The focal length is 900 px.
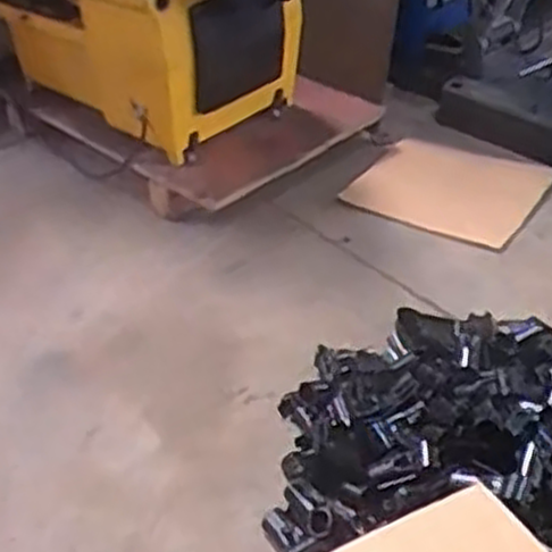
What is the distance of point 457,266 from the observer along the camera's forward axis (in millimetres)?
1332

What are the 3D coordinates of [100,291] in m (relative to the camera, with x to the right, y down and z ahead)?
(-0.253, 0.022, 1.317)

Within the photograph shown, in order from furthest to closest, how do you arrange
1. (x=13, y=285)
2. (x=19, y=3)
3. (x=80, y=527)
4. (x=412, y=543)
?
(x=19, y=3) → (x=13, y=285) → (x=80, y=527) → (x=412, y=543)

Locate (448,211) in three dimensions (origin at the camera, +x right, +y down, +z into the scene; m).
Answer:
(0.283, -0.106, 1.470)

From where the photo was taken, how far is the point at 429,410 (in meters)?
1.040

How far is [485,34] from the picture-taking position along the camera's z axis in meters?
1.665

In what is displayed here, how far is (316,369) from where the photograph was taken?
3.853 feet

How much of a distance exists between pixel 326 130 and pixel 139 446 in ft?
2.303

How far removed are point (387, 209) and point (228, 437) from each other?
539 mm

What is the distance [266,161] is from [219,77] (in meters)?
0.157

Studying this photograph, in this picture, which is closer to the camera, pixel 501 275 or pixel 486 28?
pixel 501 275

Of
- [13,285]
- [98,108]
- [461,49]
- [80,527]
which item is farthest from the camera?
[461,49]

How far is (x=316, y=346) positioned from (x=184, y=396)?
0.185m

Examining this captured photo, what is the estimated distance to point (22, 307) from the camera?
1.275m

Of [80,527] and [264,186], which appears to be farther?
[264,186]

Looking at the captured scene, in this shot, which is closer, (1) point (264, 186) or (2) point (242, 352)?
(2) point (242, 352)

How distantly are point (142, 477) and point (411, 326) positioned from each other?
0.403 meters

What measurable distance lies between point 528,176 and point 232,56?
54.0 centimetres

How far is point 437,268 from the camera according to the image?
133.1cm

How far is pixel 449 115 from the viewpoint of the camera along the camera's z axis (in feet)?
5.459

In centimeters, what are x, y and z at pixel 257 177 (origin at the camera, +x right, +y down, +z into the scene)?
(-3.1, -16.2, 148.6)

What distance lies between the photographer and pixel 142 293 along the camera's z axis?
132.5cm

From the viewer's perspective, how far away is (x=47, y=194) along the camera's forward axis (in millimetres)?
1468
